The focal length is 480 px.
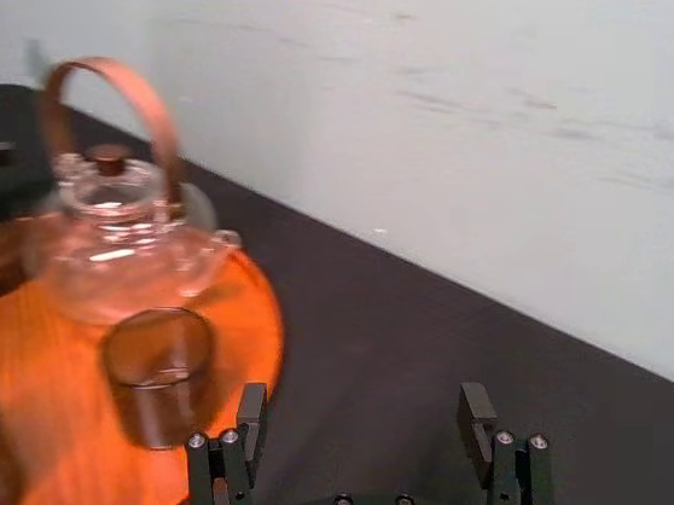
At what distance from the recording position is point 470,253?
1.491ft

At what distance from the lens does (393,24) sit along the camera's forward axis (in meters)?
0.40

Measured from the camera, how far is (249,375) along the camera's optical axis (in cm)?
34.8

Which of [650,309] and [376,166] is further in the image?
[376,166]

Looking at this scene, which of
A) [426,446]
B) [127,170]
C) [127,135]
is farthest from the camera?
[127,135]

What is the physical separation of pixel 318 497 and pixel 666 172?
0.32 metres

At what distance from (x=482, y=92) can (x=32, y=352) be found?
1.305 feet

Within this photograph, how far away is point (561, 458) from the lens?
316 millimetres

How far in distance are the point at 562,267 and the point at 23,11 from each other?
0.84 m

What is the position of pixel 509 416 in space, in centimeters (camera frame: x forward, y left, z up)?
(34.0, -12.5, -11.9)

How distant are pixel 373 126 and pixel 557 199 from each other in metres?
0.18

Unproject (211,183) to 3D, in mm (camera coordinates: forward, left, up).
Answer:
(594, 155, 86)

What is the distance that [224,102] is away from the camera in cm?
56.1

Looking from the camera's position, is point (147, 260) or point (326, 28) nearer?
point (147, 260)

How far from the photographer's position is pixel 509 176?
0.40 m

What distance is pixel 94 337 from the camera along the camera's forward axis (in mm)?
365

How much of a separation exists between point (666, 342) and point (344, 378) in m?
0.27

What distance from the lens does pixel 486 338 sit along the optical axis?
40.5 centimetres

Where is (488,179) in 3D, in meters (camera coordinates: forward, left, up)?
(0.412, -0.132, 0.064)

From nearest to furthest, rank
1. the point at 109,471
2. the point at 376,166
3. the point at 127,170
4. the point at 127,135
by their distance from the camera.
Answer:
1. the point at 109,471
2. the point at 127,170
3. the point at 376,166
4. the point at 127,135

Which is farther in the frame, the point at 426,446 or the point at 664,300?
the point at 664,300

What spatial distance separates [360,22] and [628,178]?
0.26 meters

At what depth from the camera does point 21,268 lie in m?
0.39
